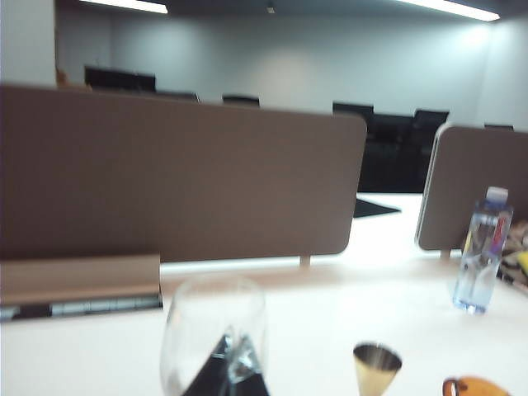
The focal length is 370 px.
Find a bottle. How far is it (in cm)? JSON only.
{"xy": [492, 214], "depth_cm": 66.3}
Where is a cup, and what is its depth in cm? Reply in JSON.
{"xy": [378, 363], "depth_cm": 33.8}
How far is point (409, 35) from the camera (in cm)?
368.0
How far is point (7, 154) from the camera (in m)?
0.589
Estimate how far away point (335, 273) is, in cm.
81.6
